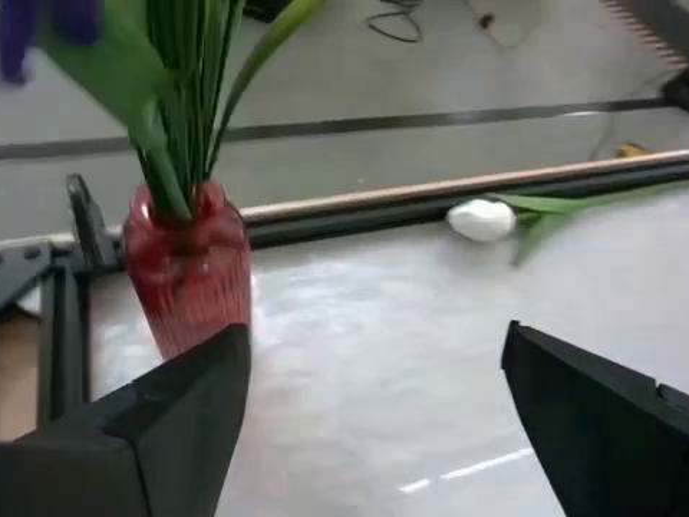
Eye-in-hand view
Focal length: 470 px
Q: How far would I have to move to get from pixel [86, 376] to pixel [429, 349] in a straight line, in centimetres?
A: 20.1 centimetres.
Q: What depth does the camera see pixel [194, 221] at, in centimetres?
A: 17.4 centimetres.
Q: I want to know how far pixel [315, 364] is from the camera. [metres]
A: 0.281 metres.
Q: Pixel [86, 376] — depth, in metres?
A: 0.250 metres.
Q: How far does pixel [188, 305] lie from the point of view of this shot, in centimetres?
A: 19.1 centimetres.
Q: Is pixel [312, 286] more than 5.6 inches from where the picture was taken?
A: Yes.
